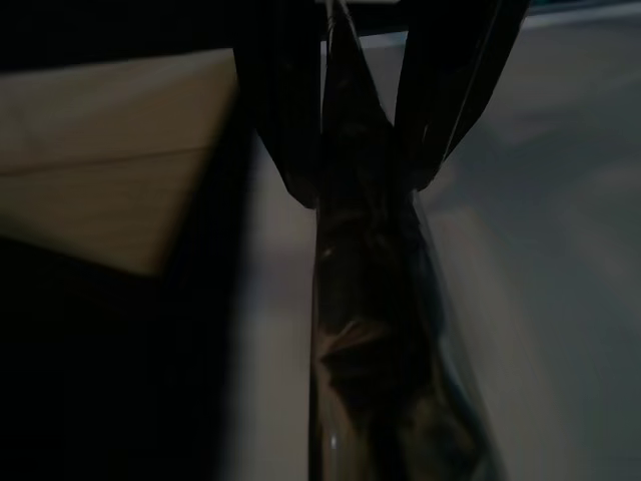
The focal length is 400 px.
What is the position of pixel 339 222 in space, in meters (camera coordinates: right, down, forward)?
(0.004, -0.004, 0.073)

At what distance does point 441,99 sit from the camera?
0.07m

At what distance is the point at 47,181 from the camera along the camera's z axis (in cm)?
81.7

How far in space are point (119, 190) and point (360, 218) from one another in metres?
0.86

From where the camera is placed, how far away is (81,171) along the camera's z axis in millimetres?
808

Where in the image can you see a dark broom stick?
(366,321)

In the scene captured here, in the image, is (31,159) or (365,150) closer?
(365,150)

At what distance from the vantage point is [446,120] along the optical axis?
0.07 meters

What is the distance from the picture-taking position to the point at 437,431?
0.228ft

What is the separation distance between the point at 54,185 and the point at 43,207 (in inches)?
2.29

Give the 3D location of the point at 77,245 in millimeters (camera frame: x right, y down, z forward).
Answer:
(-522, -6, 873)

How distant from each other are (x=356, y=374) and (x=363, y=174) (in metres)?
0.04

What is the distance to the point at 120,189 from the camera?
823 mm

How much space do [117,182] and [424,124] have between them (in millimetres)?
863

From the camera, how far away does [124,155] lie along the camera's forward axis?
0.80m

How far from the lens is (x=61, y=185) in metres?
0.82
